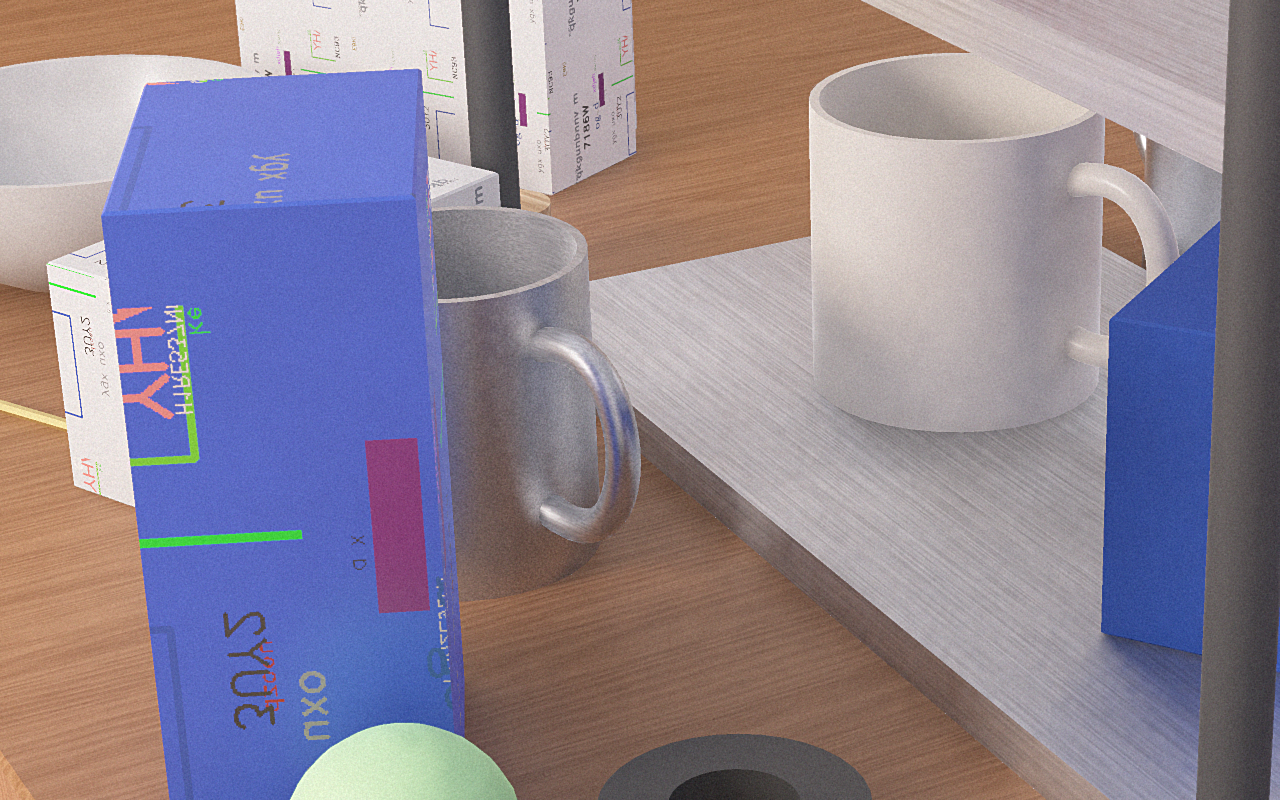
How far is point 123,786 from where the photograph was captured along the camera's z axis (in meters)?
0.771

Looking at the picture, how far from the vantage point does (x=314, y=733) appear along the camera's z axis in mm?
710

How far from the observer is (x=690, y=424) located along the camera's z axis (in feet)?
3.061

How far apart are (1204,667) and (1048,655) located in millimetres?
135

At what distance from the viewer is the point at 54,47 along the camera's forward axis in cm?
139.8

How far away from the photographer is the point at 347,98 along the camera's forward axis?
0.725 m

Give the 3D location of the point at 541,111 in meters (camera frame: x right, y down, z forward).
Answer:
(-0.039, -0.113, 1.166)

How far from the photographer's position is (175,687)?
703 mm

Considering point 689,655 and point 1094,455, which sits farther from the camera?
point 1094,455

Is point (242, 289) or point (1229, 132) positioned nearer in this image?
point (1229, 132)

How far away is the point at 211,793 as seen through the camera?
2.345 ft

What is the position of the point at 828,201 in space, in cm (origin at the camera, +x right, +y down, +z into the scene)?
(5.8, -6.1, 91.7)

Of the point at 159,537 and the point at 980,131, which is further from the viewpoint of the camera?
the point at 980,131

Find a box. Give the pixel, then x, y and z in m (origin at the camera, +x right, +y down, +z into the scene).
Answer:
(285, 420), at (-0.081, 0.005, 0.677)

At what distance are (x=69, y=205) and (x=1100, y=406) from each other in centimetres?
36.8

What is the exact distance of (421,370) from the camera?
2.212 feet

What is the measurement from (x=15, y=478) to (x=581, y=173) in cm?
32.0

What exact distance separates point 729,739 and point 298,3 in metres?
0.562
